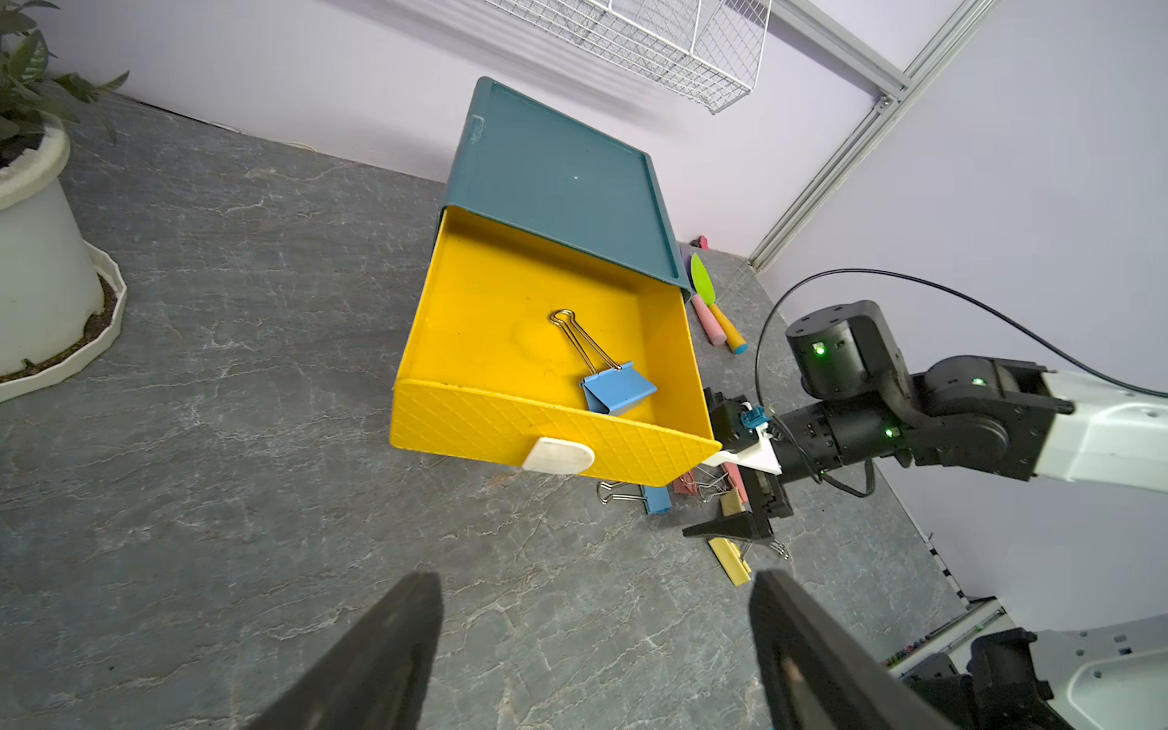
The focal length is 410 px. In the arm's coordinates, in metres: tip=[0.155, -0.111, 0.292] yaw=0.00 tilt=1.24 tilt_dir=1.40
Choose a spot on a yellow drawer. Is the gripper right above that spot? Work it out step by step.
Yellow drawer: at (493, 371)
Spot straight below the gripper: (415, 699)
Error right in the picture ≈ -0.013 m (measured parallel to the ground, though from here the point appears right of the landing spot)
Error up in the picture ≈ 0.147 m
Picture right, in the arm's axes = (cos(yaw), sin(yaw)) = (cos(0.00), sin(0.00)) = (1.000, 0.000)
Picture up, in the arm's axes = (-sin(yaw), cos(yaw)) = (0.000, 1.000)
Move = error right × picture right + error up × picture up = -0.013 × (1.000, 0.000) + 0.147 × (0.000, 1.000) = (-0.013, 0.147) m
Target = tip + move = (0.155, -0.111) + (-0.013, 0.147) = (0.142, 0.036) m
Length of the move = √((-0.013)² + 0.147²) = 0.148 m
Lined up (within 0.02 m)? 0.148 ≥ 0.02, so no
